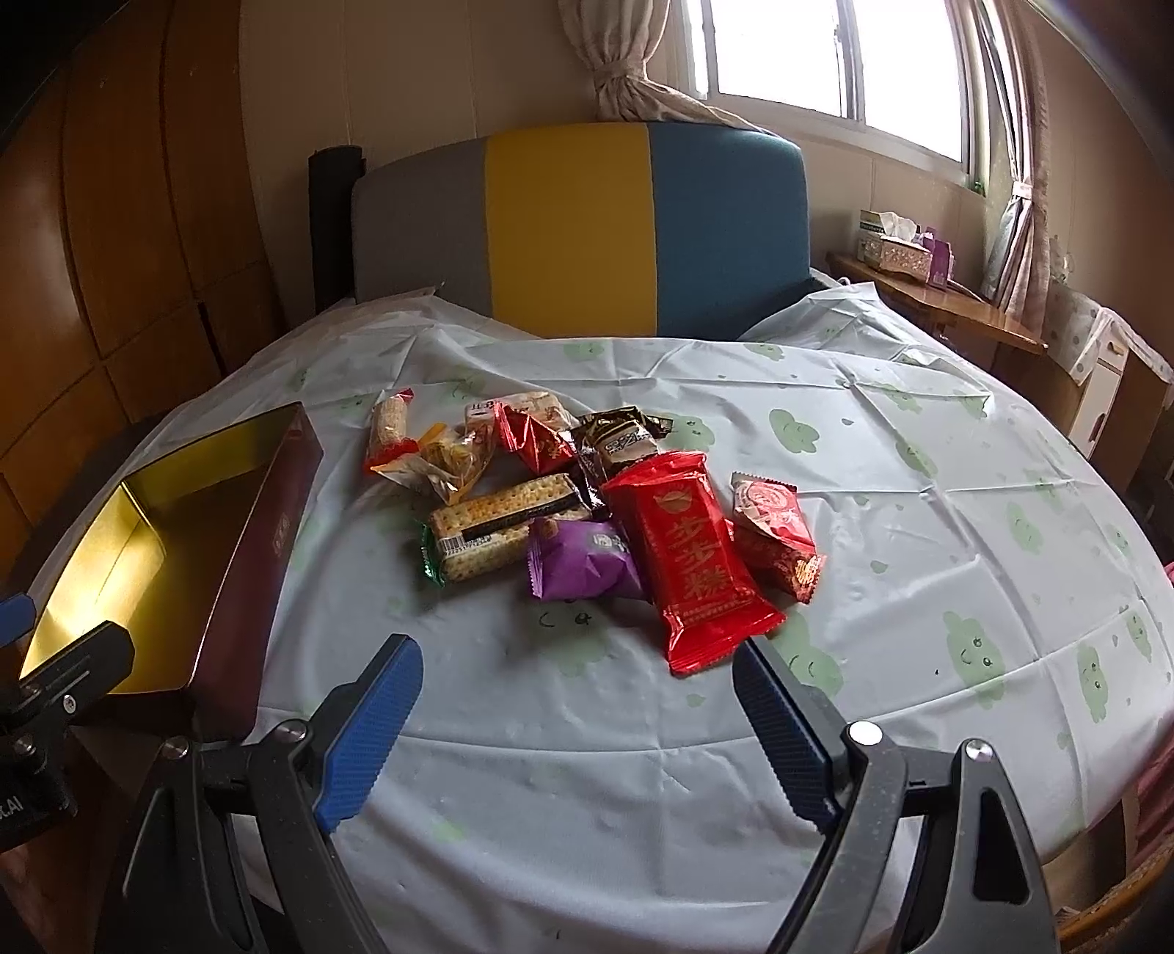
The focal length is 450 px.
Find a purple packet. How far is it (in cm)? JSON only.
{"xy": [580, 561], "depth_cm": 21.3}
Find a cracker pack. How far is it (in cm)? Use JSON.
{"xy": [500, 528], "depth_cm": 24.9}
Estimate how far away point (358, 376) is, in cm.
47.2
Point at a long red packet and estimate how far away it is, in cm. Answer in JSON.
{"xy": [690, 565], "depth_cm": 21.6}
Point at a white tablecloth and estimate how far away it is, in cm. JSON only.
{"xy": [918, 514], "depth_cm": 26.2}
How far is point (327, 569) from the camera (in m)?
0.253
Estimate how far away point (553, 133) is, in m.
0.742
